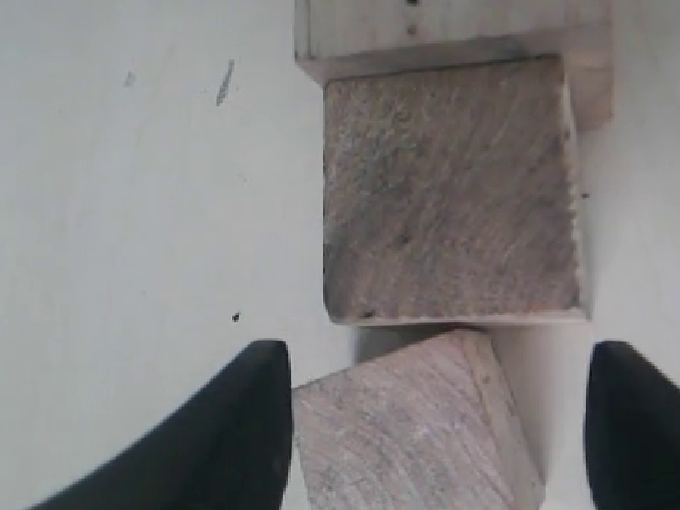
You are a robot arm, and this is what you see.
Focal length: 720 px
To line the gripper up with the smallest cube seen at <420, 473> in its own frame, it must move 2.4 cm down.
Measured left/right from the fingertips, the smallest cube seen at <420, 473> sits 0.4 cm left.
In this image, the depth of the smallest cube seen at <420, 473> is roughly 13.8 cm.
